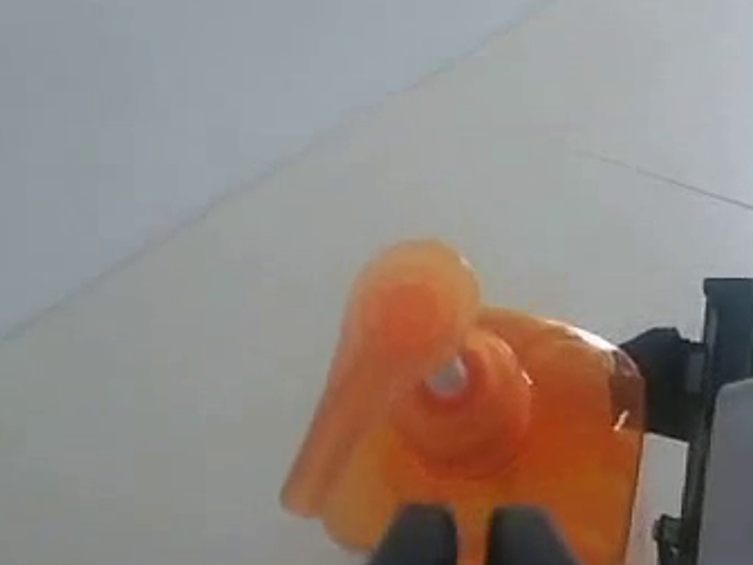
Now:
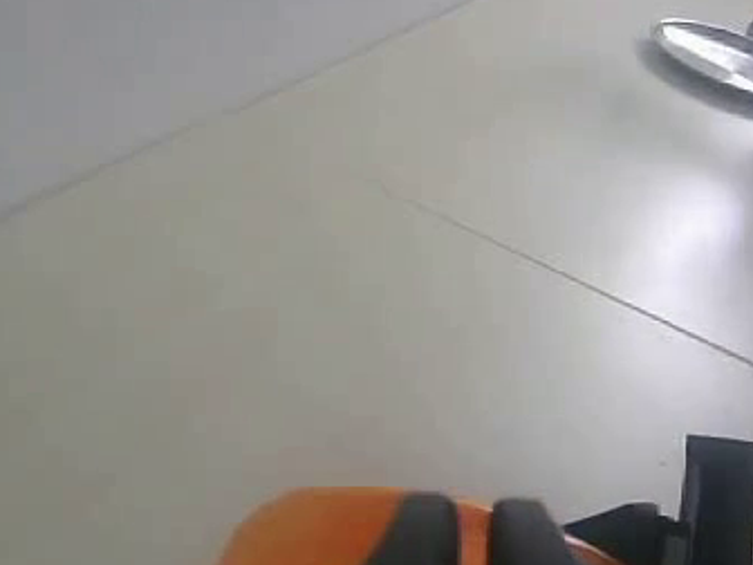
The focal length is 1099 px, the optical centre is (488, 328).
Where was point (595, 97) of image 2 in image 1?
[751, 29]
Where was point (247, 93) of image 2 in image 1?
[431, 70]
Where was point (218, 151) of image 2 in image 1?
[409, 122]
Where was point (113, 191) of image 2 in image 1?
[327, 164]
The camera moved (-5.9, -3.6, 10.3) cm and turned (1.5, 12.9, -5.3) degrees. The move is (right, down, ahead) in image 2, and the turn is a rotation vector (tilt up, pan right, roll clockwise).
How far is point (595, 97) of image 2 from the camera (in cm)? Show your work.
Same point in image 1: (751, 29)
Lens distortion: small
With the camera's turn undone = (751, 29) rotated by (-1.5, -12.9, 5.3) degrees = (522, 82)
Parallax in x = 522 - 595 = -73 px
Pixels from centre = 522 - 488 = 34 px
Depth = (focal length * move right - pixels from centre * move ahead) / parallax = (1099 * (-5.9) - 34 * 10.3) / (-73) = (-6484.1 - 350.2) / (-73) = -6834.3 / (-73) = 93.6 cm
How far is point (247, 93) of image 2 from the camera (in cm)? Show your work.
Same point in image 1: (431, 70)
Lens distortion: small
With the camera's turn undone = (431, 70) rotated by (-1.5, -12.9, 5.3) degrees = (201, 76)
Parallax in x = 201 - 247 = -46 px
Pixels from centre = 201 - 488 = -287 px
Depth = (focal length * move right - pixels from centre * move ahead) / parallax = (1099 * (-5.9) - (-287) * 10.3) / (-46) = (-6484.1 - (-2956.1)) / (-46) = -3528 / (-46) = 76.7 cm
